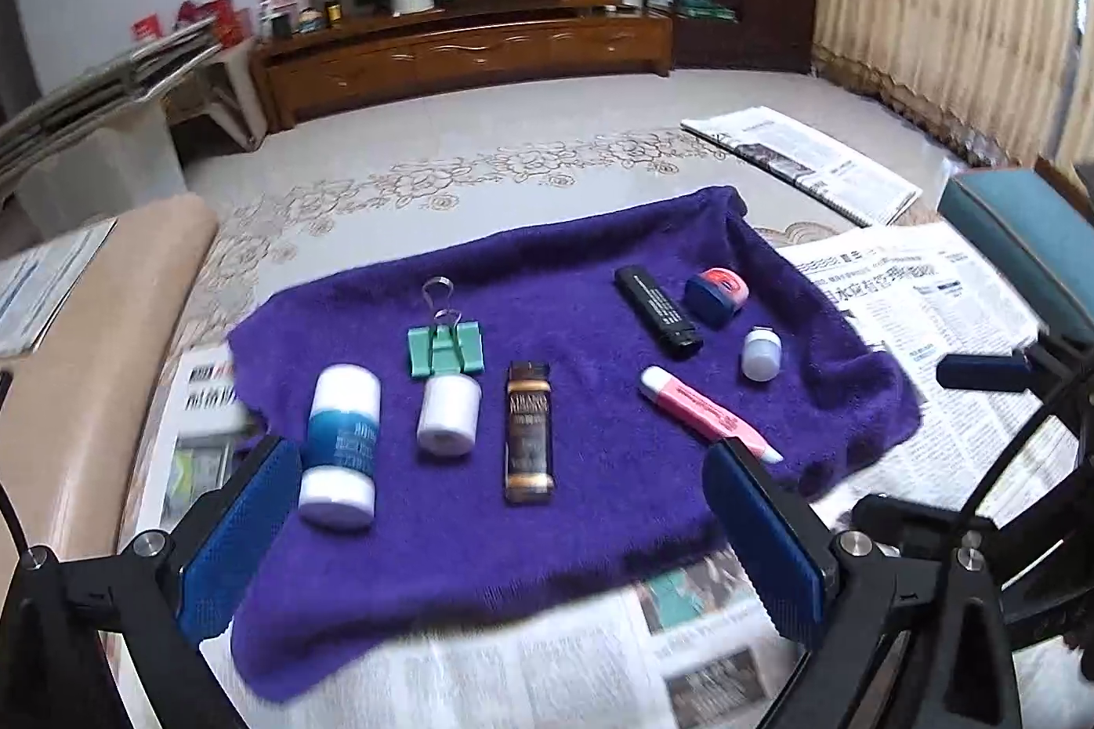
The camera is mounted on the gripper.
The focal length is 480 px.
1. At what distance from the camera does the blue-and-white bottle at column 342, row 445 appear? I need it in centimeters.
Depth: 20.4 cm.
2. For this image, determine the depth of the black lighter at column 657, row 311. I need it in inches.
That's 11.1 in.
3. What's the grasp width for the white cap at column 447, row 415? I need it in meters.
roughly 0.028 m
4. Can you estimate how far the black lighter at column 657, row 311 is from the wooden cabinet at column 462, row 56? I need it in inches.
It comes to 72.3 in.
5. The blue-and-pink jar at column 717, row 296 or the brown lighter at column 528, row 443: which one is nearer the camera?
The brown lighter.
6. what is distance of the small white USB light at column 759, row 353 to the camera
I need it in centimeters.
Approximately 23.8 cm.
